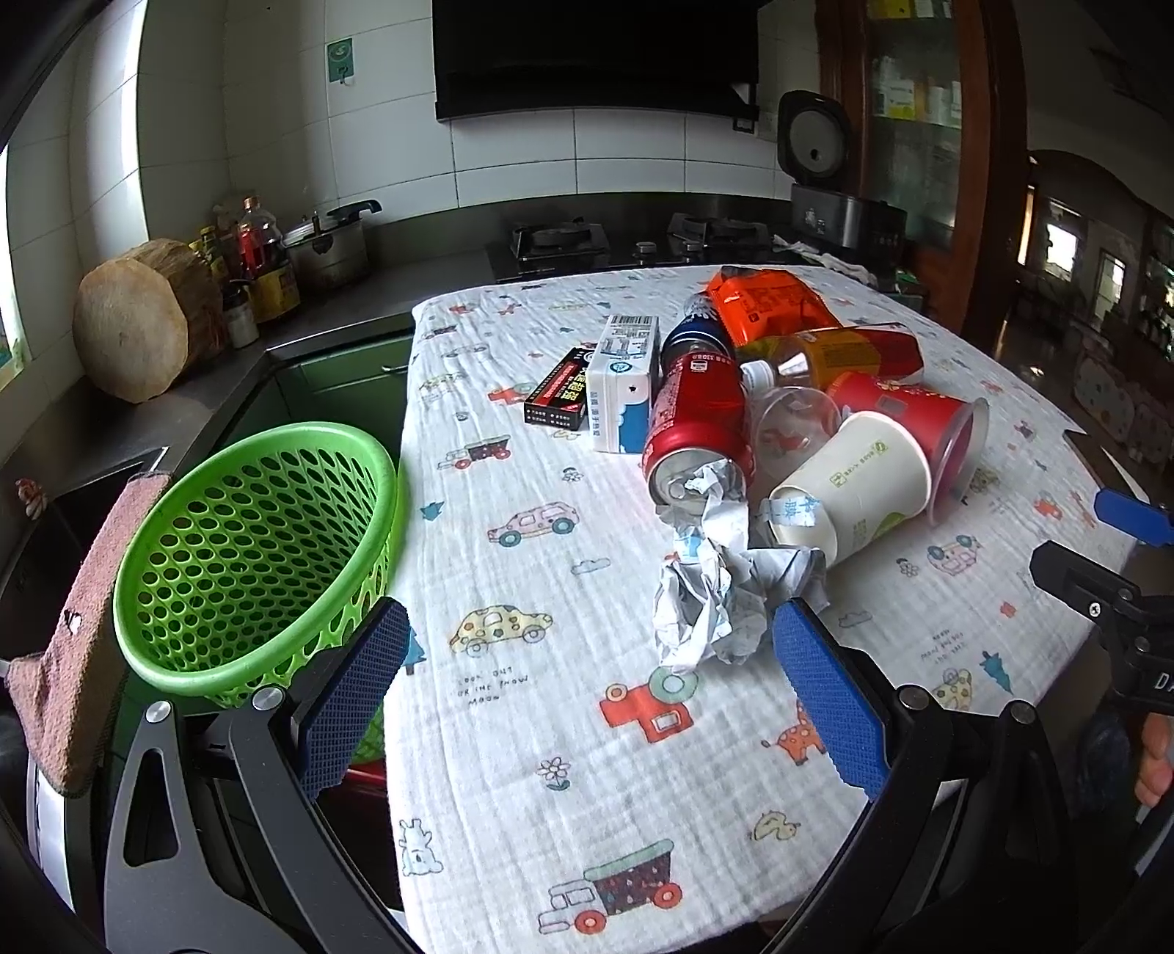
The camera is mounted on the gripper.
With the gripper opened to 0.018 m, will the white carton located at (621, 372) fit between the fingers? No.
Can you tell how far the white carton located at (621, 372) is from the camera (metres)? 0.278 m.
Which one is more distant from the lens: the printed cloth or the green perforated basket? The green perforated basket.
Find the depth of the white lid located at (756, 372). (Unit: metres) 0.323 m.
